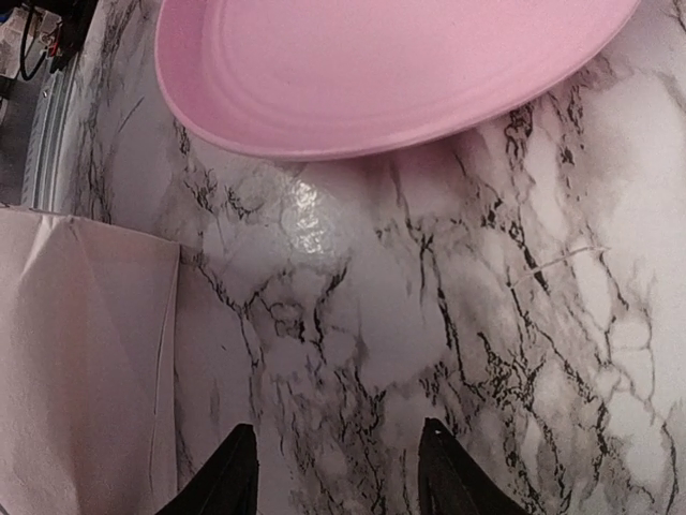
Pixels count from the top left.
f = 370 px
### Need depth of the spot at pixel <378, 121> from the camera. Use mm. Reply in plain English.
Roughly 103 mm from the viewpoint.

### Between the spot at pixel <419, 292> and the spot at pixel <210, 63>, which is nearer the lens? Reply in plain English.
Closer: the spot at pixel <419, 292>

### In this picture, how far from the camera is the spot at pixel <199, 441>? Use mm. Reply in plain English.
Roughly 141 mm from the viewpoint.

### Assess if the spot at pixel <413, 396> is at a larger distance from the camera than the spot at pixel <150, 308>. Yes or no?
no

